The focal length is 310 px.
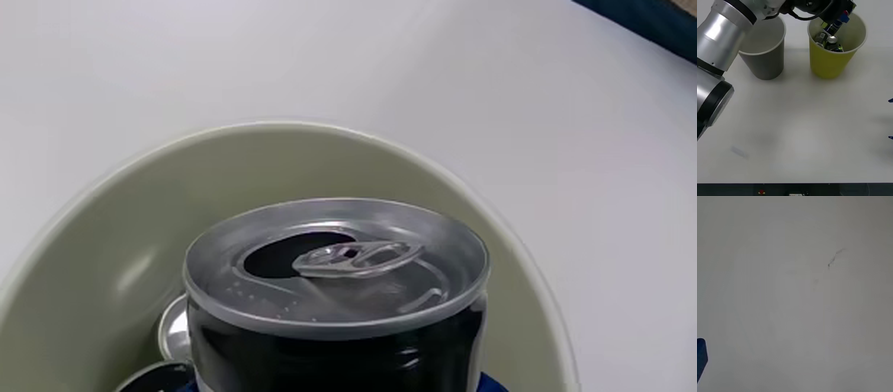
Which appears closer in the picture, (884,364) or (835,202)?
(884,364)

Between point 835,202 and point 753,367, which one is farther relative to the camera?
point 835,202

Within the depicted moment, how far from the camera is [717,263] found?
0.343 metres

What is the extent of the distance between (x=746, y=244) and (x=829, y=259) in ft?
0.309

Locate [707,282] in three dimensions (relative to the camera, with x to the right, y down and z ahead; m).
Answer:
(-0.091, -0.013, 0.337)

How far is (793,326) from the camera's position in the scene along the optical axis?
0.330m

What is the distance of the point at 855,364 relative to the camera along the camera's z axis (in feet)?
1.057

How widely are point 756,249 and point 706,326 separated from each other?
96 mm

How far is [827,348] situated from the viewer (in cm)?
32.5

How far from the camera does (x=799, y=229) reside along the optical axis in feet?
1.182

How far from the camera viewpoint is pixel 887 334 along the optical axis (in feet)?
1.089

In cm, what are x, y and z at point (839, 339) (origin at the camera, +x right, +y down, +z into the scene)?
(4.6, 4.7, 32.8)

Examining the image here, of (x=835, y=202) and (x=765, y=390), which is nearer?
(x=765, y=390)

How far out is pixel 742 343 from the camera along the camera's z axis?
0.322 metres

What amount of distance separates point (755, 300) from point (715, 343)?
57mm

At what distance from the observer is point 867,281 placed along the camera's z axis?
1.139 feet

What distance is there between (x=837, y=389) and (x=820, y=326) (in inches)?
2.49

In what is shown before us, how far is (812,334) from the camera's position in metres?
0.328

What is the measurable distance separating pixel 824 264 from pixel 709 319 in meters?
0.134

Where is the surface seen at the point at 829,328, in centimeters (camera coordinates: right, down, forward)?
(3.6, 3.5, 33.1)

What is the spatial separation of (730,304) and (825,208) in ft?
0.521
